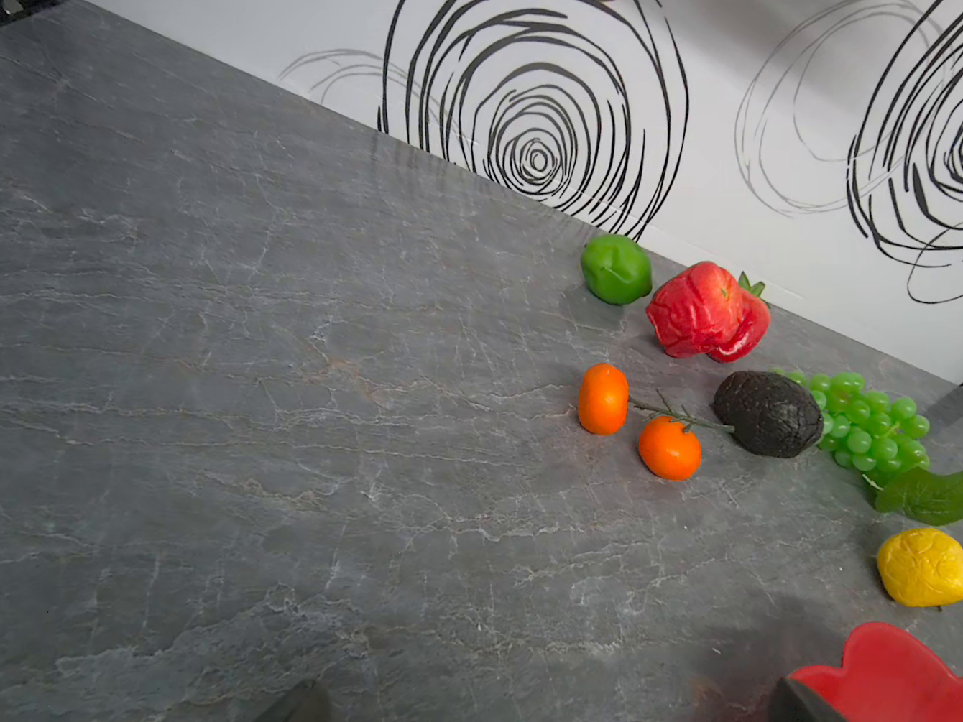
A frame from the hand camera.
Which gripper side, right or left, should face the lemon for a sideways push, as the camera sees it?
A. left
B. right
-> B
Hit the lemon sideways toward the farthest side edge of the frame. Which way is that, left or right?
A. left
B. right
-> A
